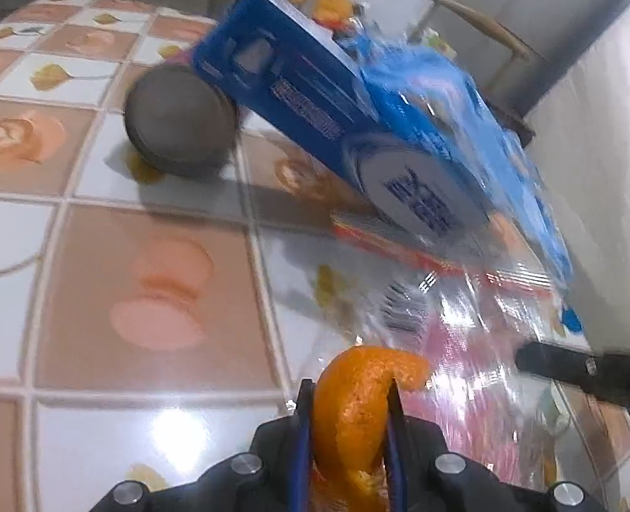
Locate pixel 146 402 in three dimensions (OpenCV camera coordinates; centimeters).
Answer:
(-5.7, 4.7, 11.5)

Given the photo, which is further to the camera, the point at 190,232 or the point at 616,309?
the point at 616,309

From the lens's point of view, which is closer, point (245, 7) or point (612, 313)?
point (245, 7)

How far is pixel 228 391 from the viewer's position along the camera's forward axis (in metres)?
0.132

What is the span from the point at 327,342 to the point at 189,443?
3.07 inches

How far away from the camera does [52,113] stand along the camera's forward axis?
19.6cm

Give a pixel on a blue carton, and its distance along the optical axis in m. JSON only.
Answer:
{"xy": [323, 102], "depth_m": 0.174}

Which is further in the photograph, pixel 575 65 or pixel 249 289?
pixel 575 65

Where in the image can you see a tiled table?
(0,286)

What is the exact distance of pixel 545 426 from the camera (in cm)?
18.7

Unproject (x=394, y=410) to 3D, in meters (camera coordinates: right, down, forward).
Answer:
(0.021, 0.041, 0.096)

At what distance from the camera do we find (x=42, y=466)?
8.3 cm

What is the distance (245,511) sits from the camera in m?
0.064

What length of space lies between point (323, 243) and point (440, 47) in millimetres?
1902

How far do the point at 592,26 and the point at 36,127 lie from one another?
224.6cm

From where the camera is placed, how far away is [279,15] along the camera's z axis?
0.140m

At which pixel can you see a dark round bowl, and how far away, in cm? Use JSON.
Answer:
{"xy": [180, 125], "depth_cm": 18.8}

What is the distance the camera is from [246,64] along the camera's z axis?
155 millimetres

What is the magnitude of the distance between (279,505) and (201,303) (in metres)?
0.101

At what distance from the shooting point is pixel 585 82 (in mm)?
1388

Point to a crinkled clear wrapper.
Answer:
[475, 350]
